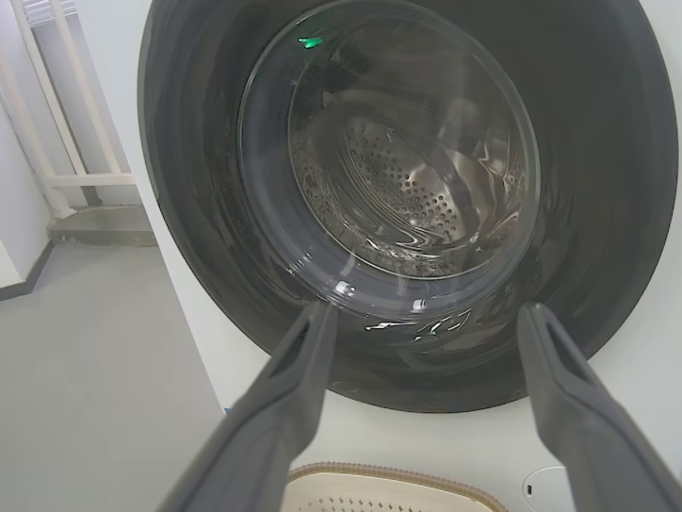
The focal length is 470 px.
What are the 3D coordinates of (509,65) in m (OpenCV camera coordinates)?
(0.117, -0.134, 0.307)

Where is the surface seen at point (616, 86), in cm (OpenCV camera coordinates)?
(17.2, -10.7, 26.3)

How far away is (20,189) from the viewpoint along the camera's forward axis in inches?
63.56

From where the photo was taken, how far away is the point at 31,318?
52.98 inches

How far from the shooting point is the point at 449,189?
1.378ft

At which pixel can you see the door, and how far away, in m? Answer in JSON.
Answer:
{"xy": [612, 139], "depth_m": 0.281}

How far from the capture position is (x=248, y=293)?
0.504 meters

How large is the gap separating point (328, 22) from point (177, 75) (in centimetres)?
14.2

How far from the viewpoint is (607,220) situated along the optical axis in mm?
306

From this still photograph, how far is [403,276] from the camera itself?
481mm

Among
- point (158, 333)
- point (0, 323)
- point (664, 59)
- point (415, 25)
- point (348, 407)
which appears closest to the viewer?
point (664, 59)

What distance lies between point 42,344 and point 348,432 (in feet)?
3.096

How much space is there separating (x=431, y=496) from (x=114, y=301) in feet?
3.640

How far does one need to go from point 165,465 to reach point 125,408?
0.200 meters

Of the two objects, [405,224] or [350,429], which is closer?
[405,224]

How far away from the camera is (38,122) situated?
1708 mm

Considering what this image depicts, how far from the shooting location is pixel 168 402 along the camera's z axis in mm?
905

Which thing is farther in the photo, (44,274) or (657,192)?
(44,274)
